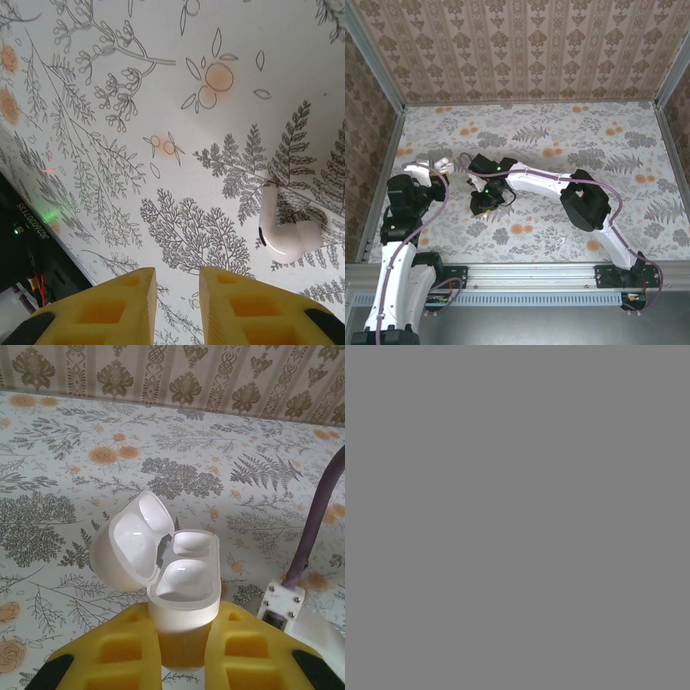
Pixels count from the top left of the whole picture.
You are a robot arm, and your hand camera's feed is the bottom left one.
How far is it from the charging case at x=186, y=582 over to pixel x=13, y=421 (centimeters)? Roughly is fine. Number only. 46
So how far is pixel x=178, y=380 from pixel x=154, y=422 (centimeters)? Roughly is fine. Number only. 12
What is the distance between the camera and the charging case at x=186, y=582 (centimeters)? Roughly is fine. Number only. 9
